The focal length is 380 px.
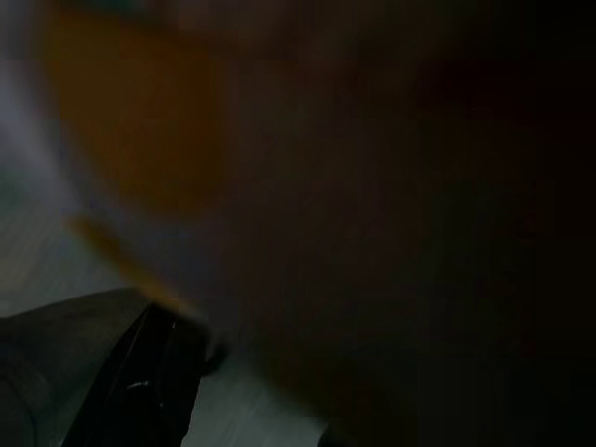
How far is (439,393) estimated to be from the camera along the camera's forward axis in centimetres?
7.3

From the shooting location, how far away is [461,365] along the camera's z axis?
2.99 inches

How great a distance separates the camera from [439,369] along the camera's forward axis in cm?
7.3

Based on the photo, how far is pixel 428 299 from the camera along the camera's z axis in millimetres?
78

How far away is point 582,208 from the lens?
83mm

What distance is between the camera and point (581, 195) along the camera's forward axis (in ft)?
0.272

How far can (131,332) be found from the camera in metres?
0.075

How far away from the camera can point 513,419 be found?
0.267 ft
